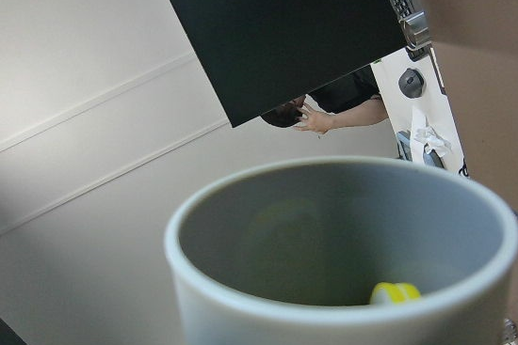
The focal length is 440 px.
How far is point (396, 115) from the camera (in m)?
1.42
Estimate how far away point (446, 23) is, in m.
0.63
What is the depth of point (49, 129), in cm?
256.2
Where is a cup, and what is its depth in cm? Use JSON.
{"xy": [279, 250], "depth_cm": 13.6}
